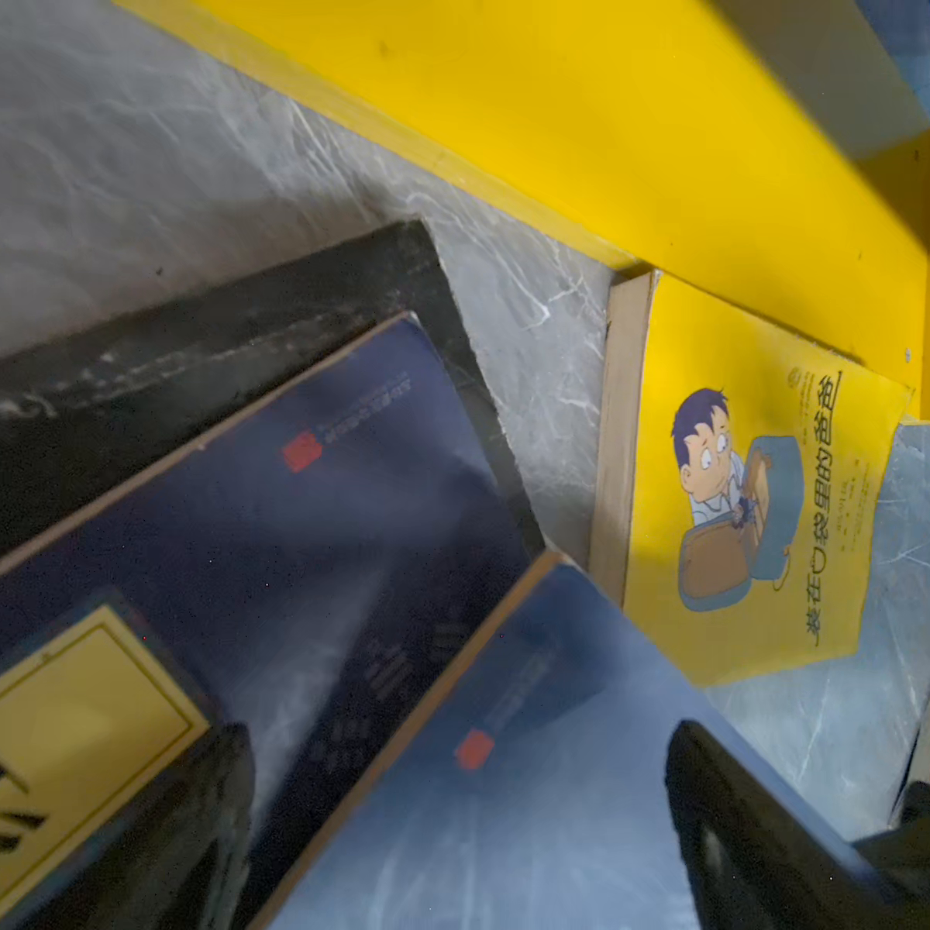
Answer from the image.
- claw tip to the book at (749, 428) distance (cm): 19
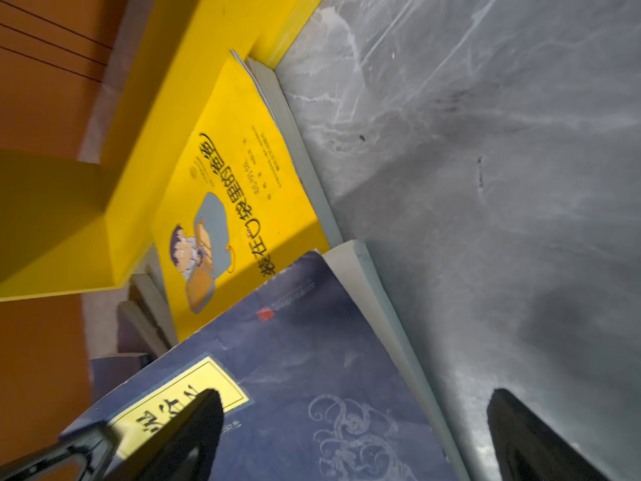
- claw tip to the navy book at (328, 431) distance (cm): 5
